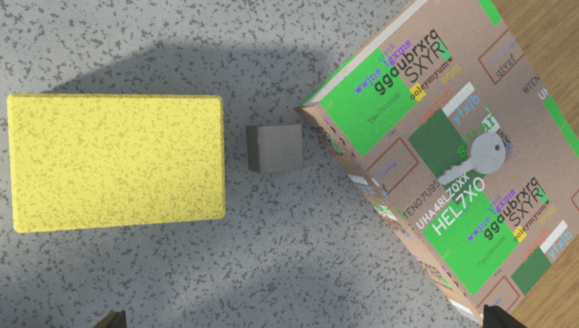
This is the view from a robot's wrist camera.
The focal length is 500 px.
the block near (275, 147) distance along gripper axis: 14 cm
TCP correction for the book: right 8 cm and up 4 cm
the sponge near (115, 160) vs the key gripper proximity: the sponge
the book depth: 31 cm
the spot at (107, 81) lateral offset from jaws: left 11 cm
end effector to the spot at (85, 241) axial: 12 cm
